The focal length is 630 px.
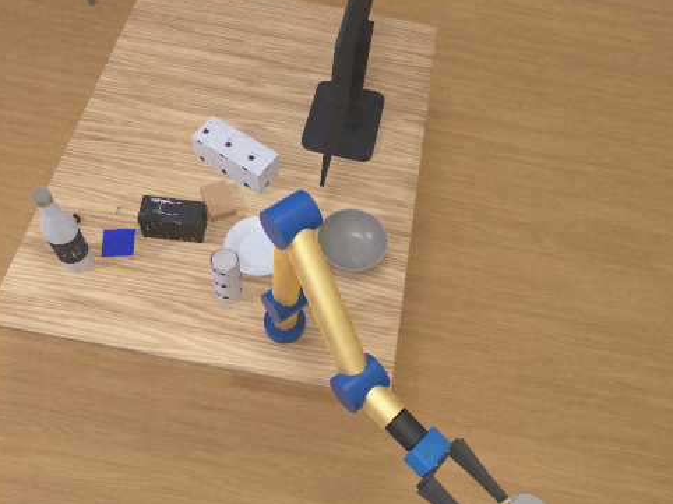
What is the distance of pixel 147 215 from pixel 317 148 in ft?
1.386

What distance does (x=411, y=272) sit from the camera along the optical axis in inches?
82.42

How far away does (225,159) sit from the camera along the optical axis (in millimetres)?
1359

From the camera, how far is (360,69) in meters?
1.334

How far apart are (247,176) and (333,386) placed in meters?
0.595

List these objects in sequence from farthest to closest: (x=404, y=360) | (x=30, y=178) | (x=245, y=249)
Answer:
(x=30, y=178), (x=404, y=360), (x=245, y=249)

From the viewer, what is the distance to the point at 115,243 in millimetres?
1302

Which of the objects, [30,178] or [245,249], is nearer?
[245,249]

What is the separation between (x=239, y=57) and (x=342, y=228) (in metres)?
0.557

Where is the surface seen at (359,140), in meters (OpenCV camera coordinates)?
(0.054, -0.261, 1.484)

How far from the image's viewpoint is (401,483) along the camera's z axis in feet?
5.754

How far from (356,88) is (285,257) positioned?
0.578m

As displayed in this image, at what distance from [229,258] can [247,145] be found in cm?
31.9

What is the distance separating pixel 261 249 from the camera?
1323 millimetres

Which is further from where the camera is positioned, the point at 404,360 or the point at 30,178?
the point at 30,178

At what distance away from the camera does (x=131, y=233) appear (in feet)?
4.319

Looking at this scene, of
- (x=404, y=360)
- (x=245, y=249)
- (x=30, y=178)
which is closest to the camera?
(x=245, y=249)

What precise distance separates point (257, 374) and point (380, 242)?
37.7 centimetres

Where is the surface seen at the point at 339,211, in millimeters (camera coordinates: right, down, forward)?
(7, -85, 1334)

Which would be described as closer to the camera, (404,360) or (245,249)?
(245,249)

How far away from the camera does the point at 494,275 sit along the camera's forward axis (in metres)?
2.116

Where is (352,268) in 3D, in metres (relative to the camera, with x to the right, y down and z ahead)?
(0.033, 0.035, 1.309)

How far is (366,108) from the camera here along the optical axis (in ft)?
5.035
